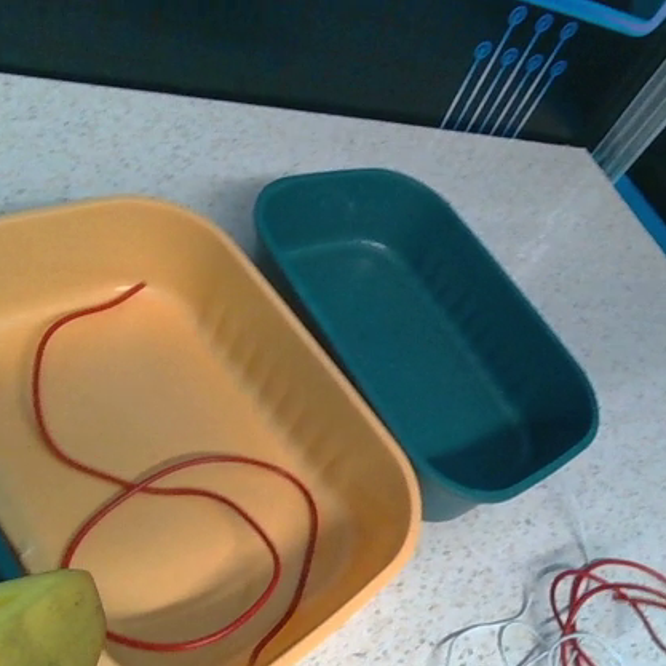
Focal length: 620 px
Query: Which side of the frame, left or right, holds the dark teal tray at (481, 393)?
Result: right
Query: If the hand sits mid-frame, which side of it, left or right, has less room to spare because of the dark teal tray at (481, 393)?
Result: right
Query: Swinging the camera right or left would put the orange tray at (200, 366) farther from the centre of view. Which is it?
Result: right
